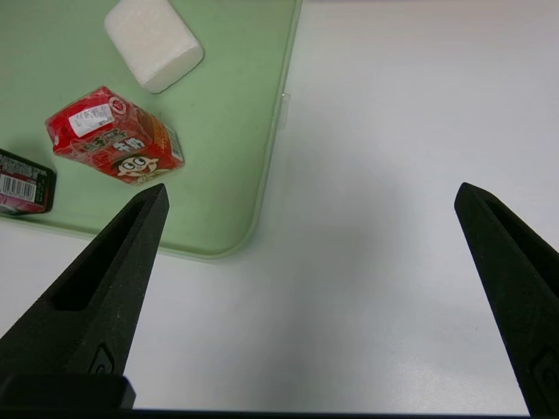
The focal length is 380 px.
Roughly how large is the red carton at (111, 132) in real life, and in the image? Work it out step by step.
Physical span ~ 9.5 cm
Edges: (58, 112), (183, 161)
Span in the image = sqrt((183 - 58)**2 + (161 - 112)**2) = 134 px
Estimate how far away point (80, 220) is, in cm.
32.2
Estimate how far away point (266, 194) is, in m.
0.290
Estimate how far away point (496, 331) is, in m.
0.234
